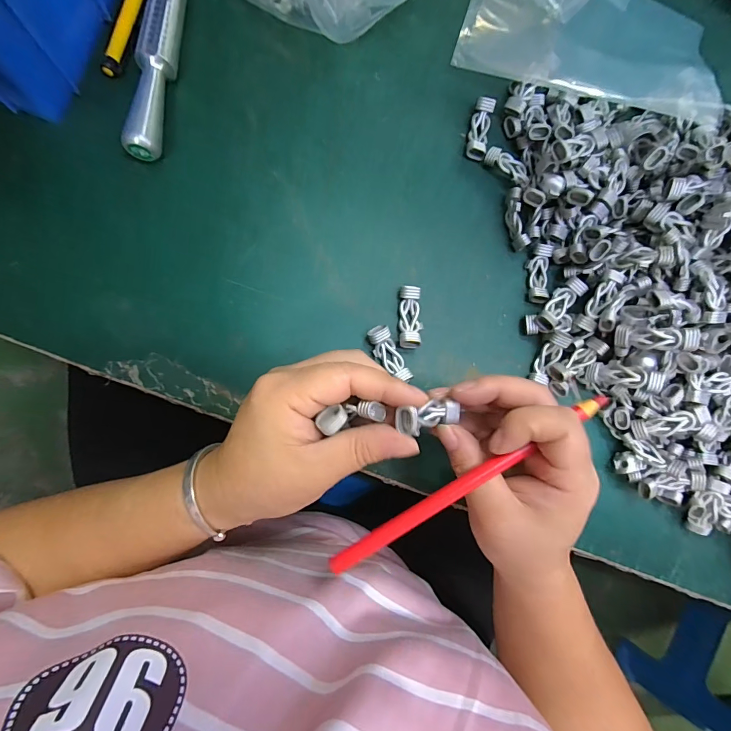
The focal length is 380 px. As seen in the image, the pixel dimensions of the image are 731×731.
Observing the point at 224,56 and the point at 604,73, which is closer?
the point at 224,56

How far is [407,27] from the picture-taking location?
0.964 feet

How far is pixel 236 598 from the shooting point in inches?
7.60

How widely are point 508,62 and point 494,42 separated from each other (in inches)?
0.79

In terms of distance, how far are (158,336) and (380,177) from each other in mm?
195

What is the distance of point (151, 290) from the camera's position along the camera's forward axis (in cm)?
25.7

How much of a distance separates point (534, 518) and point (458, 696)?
10.2 cm

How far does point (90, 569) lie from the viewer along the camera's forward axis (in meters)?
0.203

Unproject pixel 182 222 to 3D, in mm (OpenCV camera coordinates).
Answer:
(-127, -99, 263)

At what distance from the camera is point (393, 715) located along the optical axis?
18.4cm

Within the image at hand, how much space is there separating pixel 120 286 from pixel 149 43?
155 millimetres

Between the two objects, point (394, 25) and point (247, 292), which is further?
point (394, 25)

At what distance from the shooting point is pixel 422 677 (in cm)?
20.5

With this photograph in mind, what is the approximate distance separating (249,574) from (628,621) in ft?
4.054

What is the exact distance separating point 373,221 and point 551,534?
230mm

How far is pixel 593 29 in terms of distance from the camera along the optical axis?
0.323 m

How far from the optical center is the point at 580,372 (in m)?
0.284

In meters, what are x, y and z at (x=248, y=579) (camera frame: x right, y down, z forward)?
(-0.064, 0.117, 0.208)

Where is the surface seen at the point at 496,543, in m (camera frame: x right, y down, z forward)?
(0.071, 0.096, 0.205)

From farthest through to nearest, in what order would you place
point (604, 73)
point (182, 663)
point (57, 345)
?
point (604, 73) → point (57, 345) → point (182, 663)

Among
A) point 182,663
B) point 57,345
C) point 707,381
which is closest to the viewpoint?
point 182,663

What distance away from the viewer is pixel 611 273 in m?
0.282
